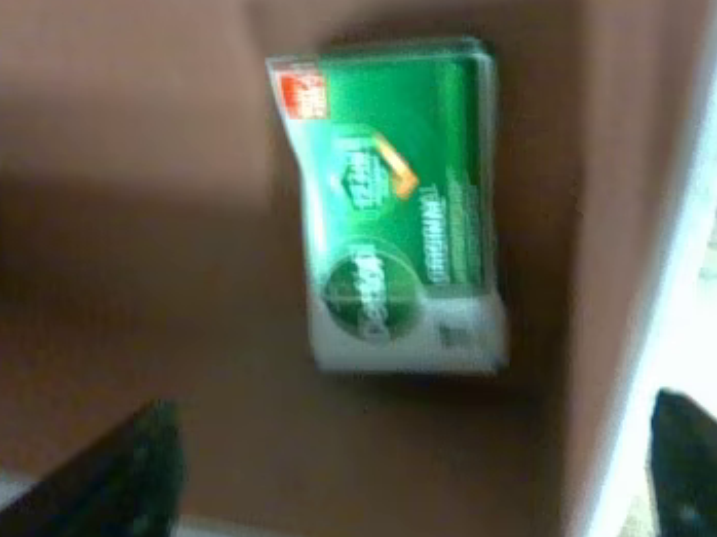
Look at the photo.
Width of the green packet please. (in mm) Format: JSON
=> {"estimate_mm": 49}
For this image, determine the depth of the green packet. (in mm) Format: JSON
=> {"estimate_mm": 165}
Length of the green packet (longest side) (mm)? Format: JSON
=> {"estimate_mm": 91}
